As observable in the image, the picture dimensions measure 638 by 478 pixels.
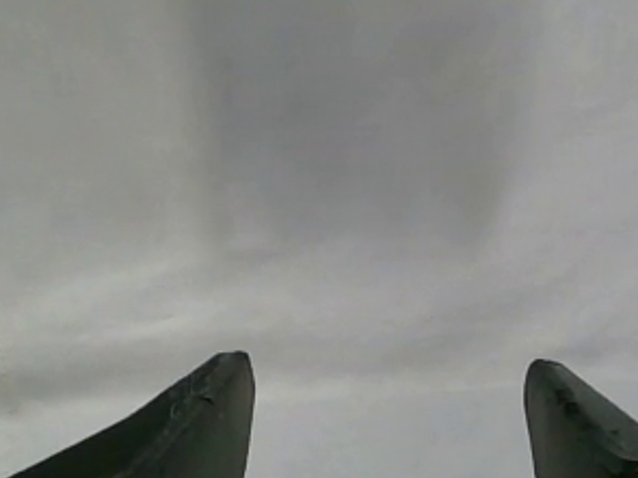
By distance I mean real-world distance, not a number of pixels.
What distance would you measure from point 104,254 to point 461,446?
98 millimetres

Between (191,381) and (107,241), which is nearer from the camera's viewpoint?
(191,381)

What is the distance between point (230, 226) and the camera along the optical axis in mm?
174

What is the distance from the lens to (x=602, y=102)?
161mm

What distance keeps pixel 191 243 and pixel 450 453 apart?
0.086m

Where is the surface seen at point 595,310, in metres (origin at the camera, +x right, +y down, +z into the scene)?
(0.063, 0.016, 0.186)

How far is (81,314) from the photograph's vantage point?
185 millimetres

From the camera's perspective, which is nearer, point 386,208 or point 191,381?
point 191,381

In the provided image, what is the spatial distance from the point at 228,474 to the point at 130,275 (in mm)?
62

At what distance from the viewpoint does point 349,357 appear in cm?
19.2

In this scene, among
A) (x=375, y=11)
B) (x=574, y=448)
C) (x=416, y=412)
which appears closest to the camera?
(x=574, y=448)

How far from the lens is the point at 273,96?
0.160 m

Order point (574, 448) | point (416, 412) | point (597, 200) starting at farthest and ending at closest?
point (416, 412), point (597, 200), point (574, 448)

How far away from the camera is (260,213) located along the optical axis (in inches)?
6.80

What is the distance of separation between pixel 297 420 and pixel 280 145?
2.83 inches

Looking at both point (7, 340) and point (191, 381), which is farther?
point (7, 340)

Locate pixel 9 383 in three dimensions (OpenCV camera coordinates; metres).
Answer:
(-0.069, 0.033, 0.195)

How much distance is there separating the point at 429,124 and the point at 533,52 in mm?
24

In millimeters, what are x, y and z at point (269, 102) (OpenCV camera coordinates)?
(-9, -25, 160)

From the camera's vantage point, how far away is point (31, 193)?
17.0cm

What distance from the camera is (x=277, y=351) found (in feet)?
0.623

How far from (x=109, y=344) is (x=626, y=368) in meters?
0.120

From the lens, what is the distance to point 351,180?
6.65 inches
